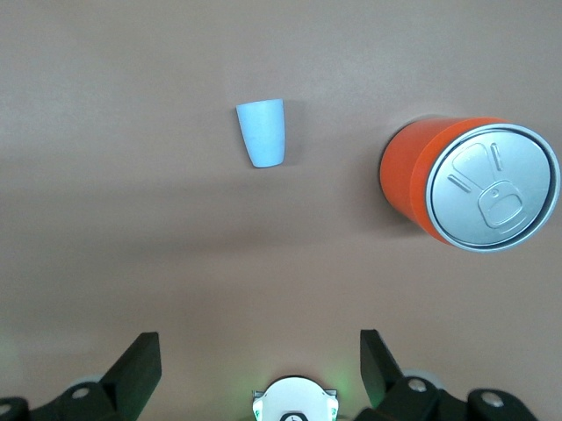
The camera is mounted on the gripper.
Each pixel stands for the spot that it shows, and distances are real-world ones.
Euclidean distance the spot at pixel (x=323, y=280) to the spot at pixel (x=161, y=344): 38 centimeters
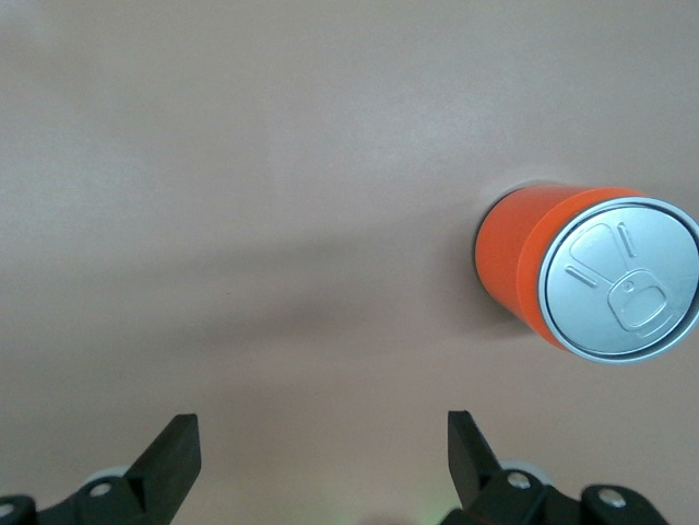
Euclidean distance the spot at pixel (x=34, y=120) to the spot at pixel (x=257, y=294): 39 centimeters
